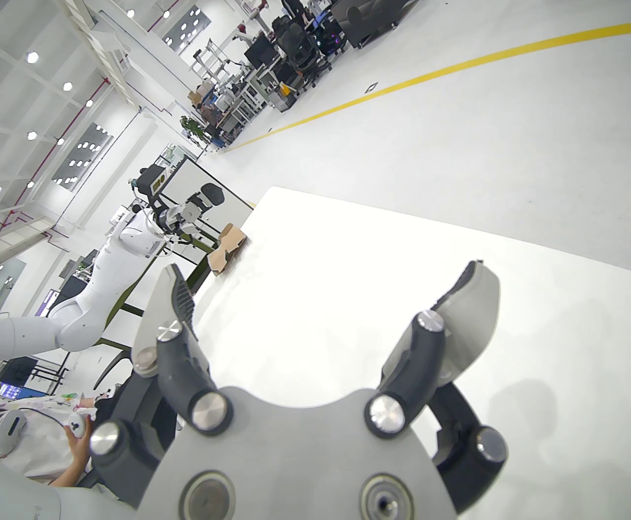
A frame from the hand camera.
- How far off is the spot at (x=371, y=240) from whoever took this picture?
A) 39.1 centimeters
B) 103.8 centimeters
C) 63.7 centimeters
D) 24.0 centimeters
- A
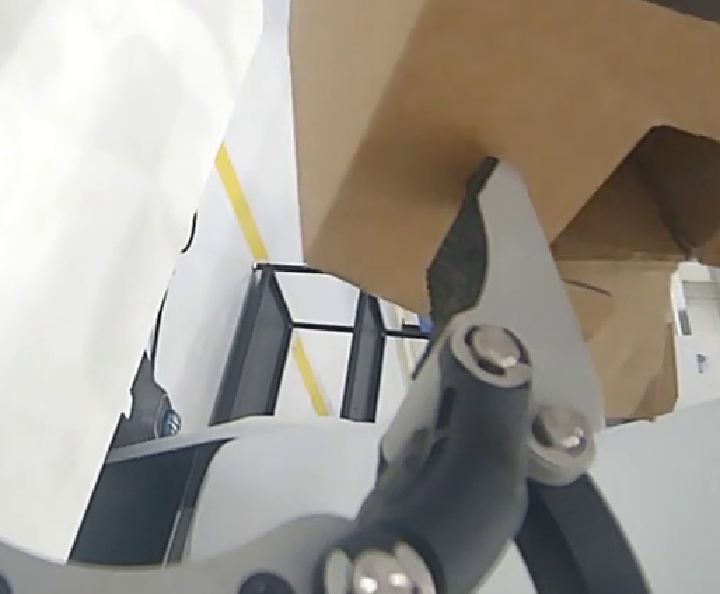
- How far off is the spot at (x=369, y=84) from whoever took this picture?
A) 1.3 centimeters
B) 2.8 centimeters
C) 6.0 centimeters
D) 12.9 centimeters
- D
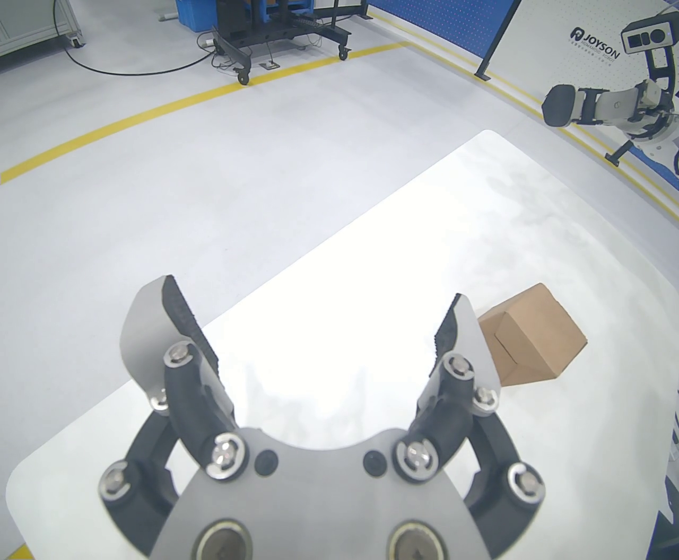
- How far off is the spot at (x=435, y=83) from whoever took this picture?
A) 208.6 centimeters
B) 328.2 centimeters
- A
